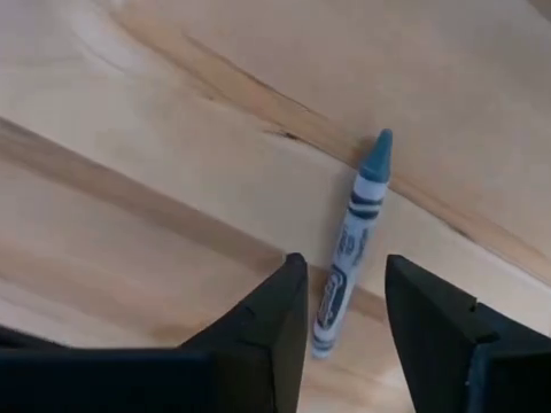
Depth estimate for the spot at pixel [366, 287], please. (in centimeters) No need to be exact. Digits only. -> 12
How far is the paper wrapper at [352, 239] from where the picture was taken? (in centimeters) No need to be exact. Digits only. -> 11
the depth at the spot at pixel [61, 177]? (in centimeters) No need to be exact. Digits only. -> 11
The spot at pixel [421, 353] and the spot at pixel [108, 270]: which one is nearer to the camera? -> spot at pixel [421, 353]
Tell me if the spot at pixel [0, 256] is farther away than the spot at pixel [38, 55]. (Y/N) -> Y
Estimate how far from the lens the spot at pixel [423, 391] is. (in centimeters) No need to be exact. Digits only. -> 8
